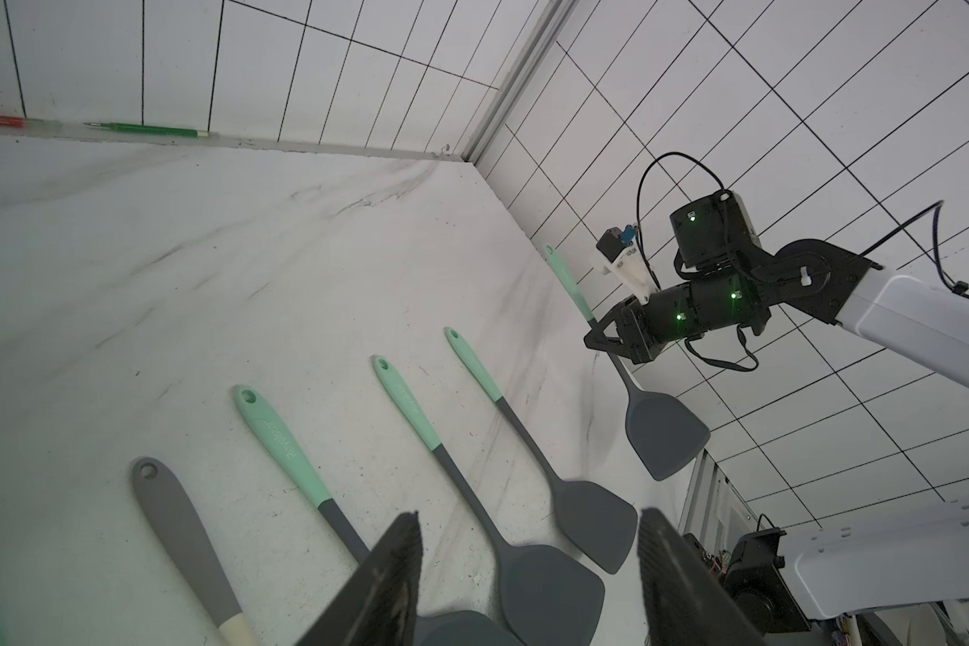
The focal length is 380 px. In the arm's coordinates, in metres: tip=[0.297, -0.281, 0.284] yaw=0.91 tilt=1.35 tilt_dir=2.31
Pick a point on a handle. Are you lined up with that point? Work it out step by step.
Handle: at (389, 376)
Where the gripper would land if it went straight down: below the image
Error right in the image ≈ 0.011 m
Error up in the image ≈ 0.207 m
Image right, in the arm's axes = (cos(yaw), sin(yaw)) = (cos(0.91), sin(0.91)) = (0.614, 0.790)
Image up, in the arm's axes = (-sin(yaw), cos(yaw)) = (-0.790, 0.614)
Move = error right * image right + error up * image up = 0.011 * (0.614, 0.790) + 0.207 * (-0.790, 0.614) = (-0.157, 0.136) m
Goal = tip + move = (0.297, -0.281) + (-0.157, 0.136) = (0.140, -0.145) m
Length of the move = sqrt((-0.157)^2 + 0.136^2) = 0.208 m
Lined up (within 0.02 m)? 0.208 >= 0.02, so no
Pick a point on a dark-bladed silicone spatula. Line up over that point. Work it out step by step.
Dark-bladed silicone spatula: at (549, 588)
Where the gripper would land if it went straight down: below the image
Error right in the image ≈ 0.209 m
Error up in the image ≈ 0.061 m
Image right, in the arm's axes = (cos(yaw), sin(yaw)) = (cos(0.91), sin(0.91)) = (0.614, 0.790)
Image up, in the arm's axes = (-sin(yaw), cos(yaw)) = (-0.790, 0.614)
Move = error right * image right + error up * image up = 0.209 * (0.614, 0.790) + 0.061 * (-0.790, 0.614) = (0.080, 0.203) m
Goal = tip + move = (0.297, -0.281) + (0.080, 0.203) = (0.377, -0.078) m
Length of the move = sqrt(0.080^2 + 0.203^2) = 0.218 m
Already lined up (within 0.02 m)? 0.218 >= 0.02, so no
